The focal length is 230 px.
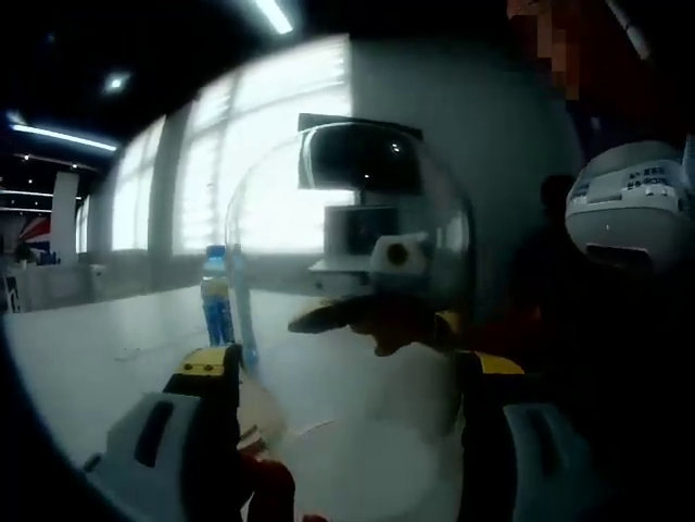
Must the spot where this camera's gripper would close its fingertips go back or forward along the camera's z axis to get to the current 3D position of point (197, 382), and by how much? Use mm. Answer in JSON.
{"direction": "back", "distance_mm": 60}

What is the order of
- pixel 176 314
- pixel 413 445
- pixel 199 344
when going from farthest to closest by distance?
pixel 176 314, pixel 199 344, pixel 413 445

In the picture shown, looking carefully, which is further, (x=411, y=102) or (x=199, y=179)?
(x=199, y=179)

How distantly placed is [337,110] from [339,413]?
1.61 metres

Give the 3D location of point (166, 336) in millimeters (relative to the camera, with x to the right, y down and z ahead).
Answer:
(-458, 205, 397)

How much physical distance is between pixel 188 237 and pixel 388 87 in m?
2.08

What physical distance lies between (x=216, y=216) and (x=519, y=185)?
215.2 cm

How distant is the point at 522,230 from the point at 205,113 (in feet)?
9.77

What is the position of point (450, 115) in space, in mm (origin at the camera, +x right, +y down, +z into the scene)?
(580, -819, 1109)

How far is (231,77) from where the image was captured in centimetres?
171.4

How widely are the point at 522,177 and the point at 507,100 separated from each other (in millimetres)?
560

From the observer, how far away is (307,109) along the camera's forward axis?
4.639 feet

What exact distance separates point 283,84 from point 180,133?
1.53 metres

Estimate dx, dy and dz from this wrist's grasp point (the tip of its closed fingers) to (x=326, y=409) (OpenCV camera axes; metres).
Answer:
(-0.032, 0.150, 0.120)

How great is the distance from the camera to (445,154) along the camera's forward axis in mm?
1125

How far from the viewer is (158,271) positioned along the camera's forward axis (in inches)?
75.69

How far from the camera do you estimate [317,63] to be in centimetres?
141.6

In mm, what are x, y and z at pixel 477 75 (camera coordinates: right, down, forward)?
(846, -1208, 1039)

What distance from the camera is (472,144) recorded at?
3.522ft

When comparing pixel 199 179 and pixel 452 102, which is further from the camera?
pixel 199 179

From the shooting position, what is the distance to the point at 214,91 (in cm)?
177.2

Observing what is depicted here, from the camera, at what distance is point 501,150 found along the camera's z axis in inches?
40.33

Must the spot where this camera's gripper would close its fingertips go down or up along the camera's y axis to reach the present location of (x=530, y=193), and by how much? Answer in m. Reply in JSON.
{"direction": "up", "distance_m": 0.390}

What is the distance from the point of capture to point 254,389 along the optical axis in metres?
0.26

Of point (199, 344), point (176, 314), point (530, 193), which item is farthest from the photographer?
point (530, 193)

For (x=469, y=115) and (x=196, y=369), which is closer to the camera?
(x=196, y=369)

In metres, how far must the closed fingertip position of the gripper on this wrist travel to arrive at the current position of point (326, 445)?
0.16
